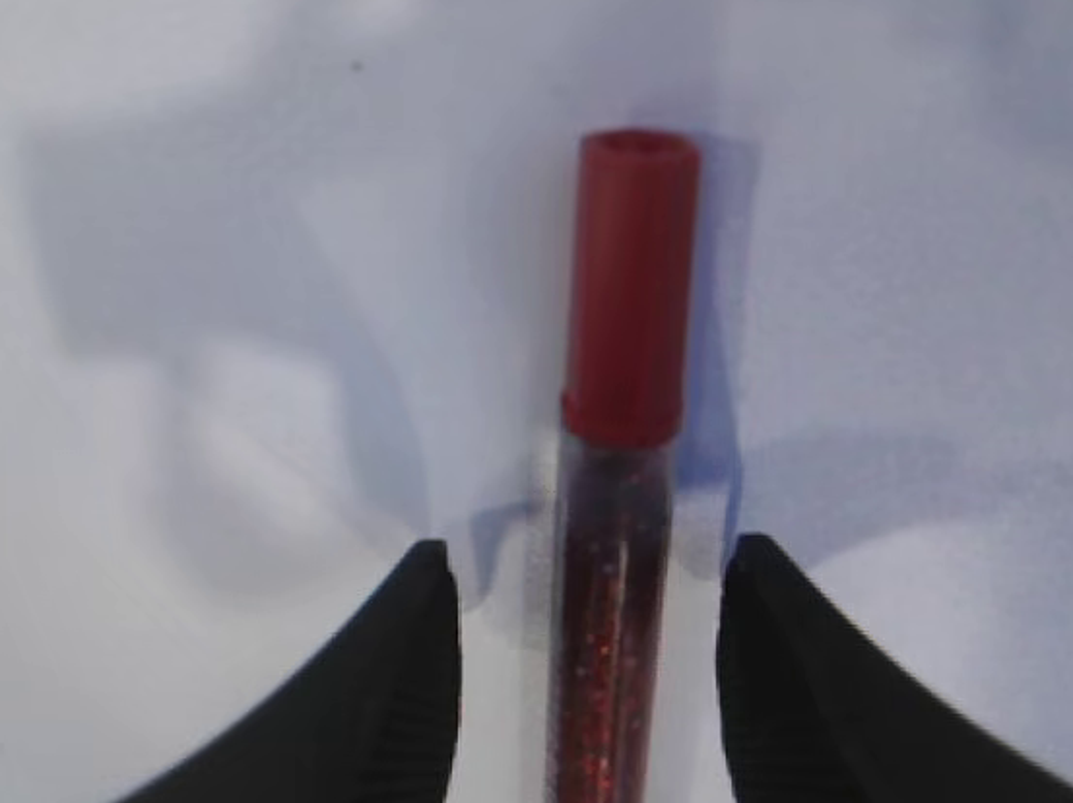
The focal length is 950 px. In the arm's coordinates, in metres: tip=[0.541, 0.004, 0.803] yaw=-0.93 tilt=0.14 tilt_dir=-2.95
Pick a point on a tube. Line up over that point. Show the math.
Tube: at (614, 598)
Spot straight below the gripper: (584, 565)
Offset right in the picture ~ 0.004 m
Offset up in the picture ~ 0.000 m
Picture right, in the arm's axes = (cos(yaw), sin(yaw)) = (cos(-0.93), sin(-0.93)) = (0.598, -0.802)
Picture up, in the arm's axes = (-sin(yaw), cos(yaw)) = (0.802, 0.598)
Move = offset right * picture right + offset up * picture up = 0.004 * (0.598, -0.802) + 0.000 * (0.802, 0.598) = (0.002, -0.003) m
Goal = tip + move = (0.541, 0.004) + (0.002, -0.003) = (0.543, 0.001) m
Distance to move = sqrt(0.002**2 + (-0.003)**2) = 0.004 m
Already lined up (within 0.02 m)? 0.004 < 0.02, so yes
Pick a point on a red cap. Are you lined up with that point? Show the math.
Red cap: at (629, 286)
Spot straight below the gripper: (584, 565)
Offset right in the picture ~ 0.005 m
Offset up in the picture ~ 0.040 m
Picture right, in the arm's axes = (cos(yaw), sin(yaw)) = (cos(-0.93), sin(-0.93)) = (0.598, -0.802)
Picture up, in the arm's axes = (-sin(yaw), cos(yaw)) = (0.802, 0.598)
Move = offset right * picture right + offset up * picture up = 0.005 * (0.598, -0.802) + 0.040 * (0.802, 0.598) = (0.035, 0.020) m
Goal = tip + move = (0.541, 0.004) + (0.035, 0.020) = (0.576, 0.024) m
Distance to move = sqrt(0.035**2 + 0.020**2) = 0.040 m
Lined up (within 0.02 m)? 0.040 >= 0.02, so no
